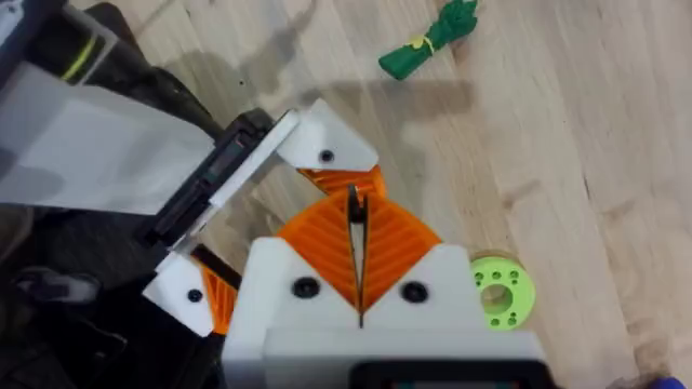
**Question:** Are the camera and the vegetable at 431,42 separated by more than 20 cm? Format: JSON
**Answer:** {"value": true}

**Question:** Estimate the camera's range to the spot at pixel 676,365. In cm, please. Format: JSON
**Answer:** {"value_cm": 47.8}

**Question:** Which one is less deep in the scene, the spot at pixel 674,325 or the spot at pixel 74,72? Format: JSON
**Answer:** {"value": "spot at pixel 74,72"}

**Question:** Check if the spot at pixel 321,18 is closer to camera than the spot at pixel 8,235. Format: JSON
**Answer:** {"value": true}

